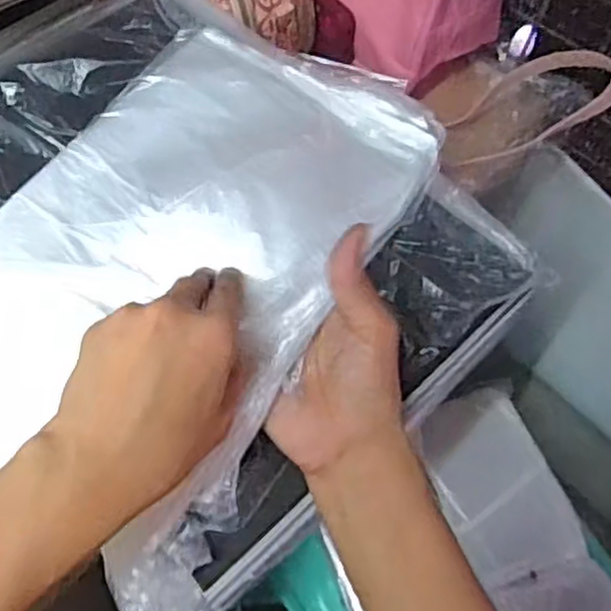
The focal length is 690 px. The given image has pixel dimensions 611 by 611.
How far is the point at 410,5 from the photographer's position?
21.18 inches

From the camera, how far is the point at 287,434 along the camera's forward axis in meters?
0.366

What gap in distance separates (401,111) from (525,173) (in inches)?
13.20

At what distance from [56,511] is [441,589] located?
18.9 cm

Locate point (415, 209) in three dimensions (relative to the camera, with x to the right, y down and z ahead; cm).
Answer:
(6.8, -6.4, 44.7)

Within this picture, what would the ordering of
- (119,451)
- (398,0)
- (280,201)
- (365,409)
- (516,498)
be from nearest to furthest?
1. (119,451)
2. (365,409)
3. (280,201)
4. (398,0)
5. (516,498)

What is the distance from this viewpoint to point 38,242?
0.425 metres

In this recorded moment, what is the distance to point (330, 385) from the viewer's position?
1.186ft

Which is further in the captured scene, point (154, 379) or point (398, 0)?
point (398, 0)

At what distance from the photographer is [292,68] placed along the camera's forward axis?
0.486m

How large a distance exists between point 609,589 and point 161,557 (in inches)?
19.04

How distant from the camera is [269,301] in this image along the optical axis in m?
0.383

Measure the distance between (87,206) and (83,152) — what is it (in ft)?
0.166

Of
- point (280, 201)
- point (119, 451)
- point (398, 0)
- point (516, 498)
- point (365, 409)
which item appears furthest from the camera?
point (516, 498)

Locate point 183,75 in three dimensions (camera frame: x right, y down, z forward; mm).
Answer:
(-90, -170, 483)

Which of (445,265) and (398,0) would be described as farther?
(398,0)

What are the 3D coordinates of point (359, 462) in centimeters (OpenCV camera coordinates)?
(2.3, 7.1, 36.2)

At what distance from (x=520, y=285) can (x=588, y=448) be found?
65.4 centimetres

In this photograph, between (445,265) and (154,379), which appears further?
(445,265)

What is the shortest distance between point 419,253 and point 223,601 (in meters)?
0.220

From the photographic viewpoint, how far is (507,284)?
1.430 ft

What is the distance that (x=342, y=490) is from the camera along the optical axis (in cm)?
36.6

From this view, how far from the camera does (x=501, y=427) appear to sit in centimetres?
75.1
